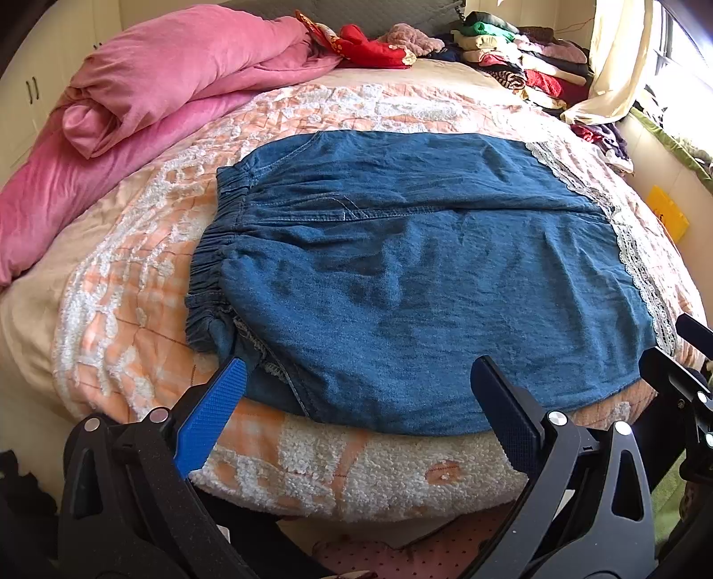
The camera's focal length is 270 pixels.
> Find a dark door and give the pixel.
I'd need a view that shows the dark door, and this one doesn't.
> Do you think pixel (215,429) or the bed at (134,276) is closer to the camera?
Pixel (215,429), I think.
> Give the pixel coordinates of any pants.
(424,285)
